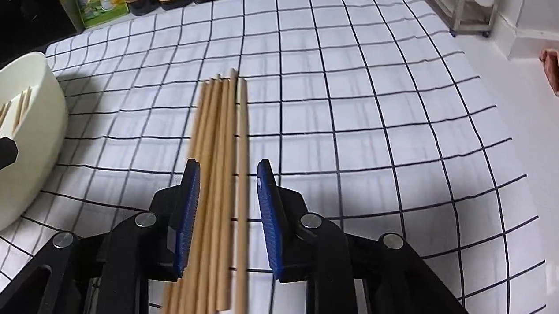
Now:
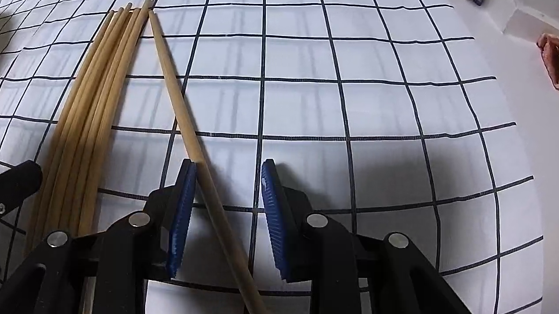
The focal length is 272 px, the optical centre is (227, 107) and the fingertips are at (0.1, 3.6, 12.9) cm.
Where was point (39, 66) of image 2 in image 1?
[145, 127]
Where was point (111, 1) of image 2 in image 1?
[198, 71]
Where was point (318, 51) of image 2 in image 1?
[368, 107]
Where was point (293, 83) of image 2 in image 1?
[354, 132]
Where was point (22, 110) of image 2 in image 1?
[138, 164]
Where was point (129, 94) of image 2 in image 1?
[237, 150]
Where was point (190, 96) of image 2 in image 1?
[284, 149]
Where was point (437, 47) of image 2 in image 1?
[451, 89]
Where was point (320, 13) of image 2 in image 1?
[365, 75]
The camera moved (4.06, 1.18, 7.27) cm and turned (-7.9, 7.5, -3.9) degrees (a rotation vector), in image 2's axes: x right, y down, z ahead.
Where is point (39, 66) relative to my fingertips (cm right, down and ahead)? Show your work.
Match in image 1: (145, 127)
Lens distortion: too large to triangulate
Depth by eye: about 19.5 cm
Right of the camera: about -16.5 cm
Down from the camera: about -3.6 cm
From the fingertips = (right, down, depth) - fingertips = (-16.5, -3.6, 19.5) - (0.1, 3.6, 12.9) = (-16.6, -7.2, 6.6) cm
Between the fingers? no
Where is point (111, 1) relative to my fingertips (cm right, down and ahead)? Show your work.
Match in image 1: (198, 71)
Lens distortion: too large to triangulate
Depth by eye: about 23.4 cm
Right of the camera: about -11.3 cm
Down from the camera: about -10.3 cm
From the fingertips = (right, down, depth) - fingertips = (-11.3, -10.3, 23.4) - (0.1, 3.6, 12.9) = (-11.4, -13.9, 10.5) cm
Between the fingers? no
